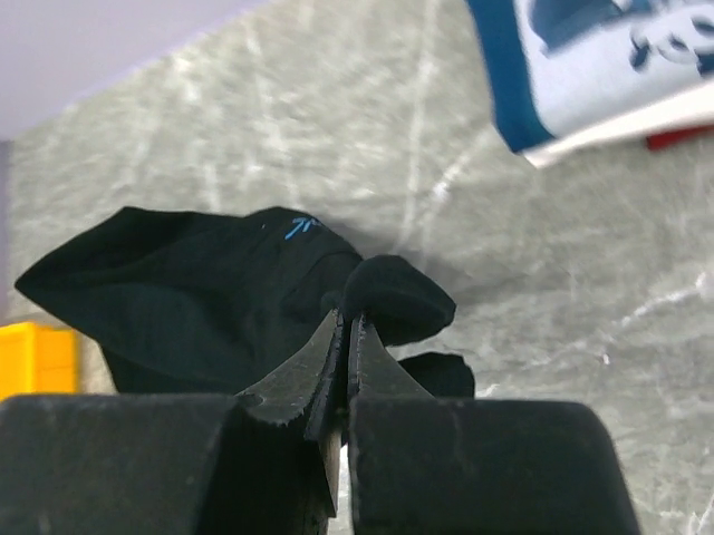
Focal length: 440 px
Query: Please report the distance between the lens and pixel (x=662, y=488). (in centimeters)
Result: The depth is 29.7 cm.
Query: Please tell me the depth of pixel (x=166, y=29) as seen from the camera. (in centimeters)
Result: Approximately 53.1 cm.
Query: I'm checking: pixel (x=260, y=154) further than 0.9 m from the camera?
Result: nope
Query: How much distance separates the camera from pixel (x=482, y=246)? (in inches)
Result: 14.4 in.
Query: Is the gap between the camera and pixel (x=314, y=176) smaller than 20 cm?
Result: nope
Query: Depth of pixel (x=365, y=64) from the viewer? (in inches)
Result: Roughly 17.0 in from the viewpoint.
